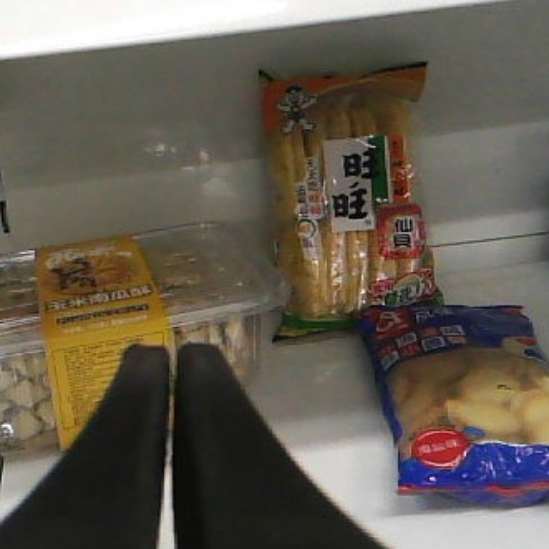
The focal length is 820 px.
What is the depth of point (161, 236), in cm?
61.0
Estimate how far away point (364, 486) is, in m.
0.46
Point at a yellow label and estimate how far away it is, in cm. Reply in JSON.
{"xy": [98, 296], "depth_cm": 50.6}
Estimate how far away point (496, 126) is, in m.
0.70
